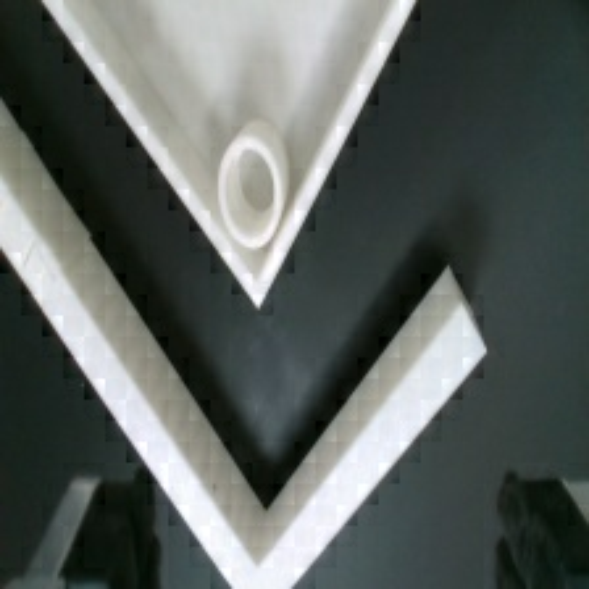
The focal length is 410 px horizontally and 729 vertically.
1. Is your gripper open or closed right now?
Open
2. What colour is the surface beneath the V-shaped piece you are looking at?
Dark grey
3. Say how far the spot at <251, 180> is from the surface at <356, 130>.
6 centimeters
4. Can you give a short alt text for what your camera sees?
A ring sits in the corner of a shallow tray, with a separate V-shaped piece beside it and gripper fingers at the lower edges.
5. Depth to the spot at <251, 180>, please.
23 centimeters
